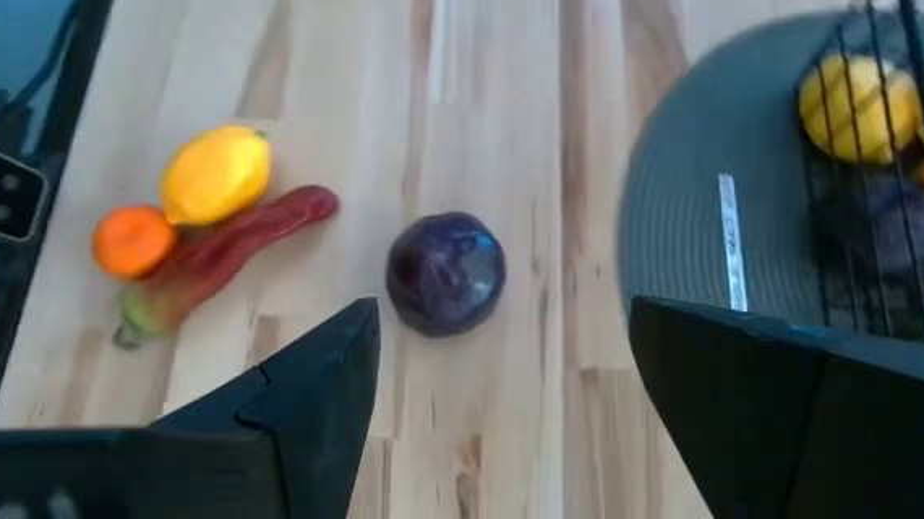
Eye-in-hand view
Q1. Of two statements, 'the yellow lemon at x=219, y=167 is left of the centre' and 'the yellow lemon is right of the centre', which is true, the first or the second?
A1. the first

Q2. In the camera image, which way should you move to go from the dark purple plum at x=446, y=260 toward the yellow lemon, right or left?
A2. left

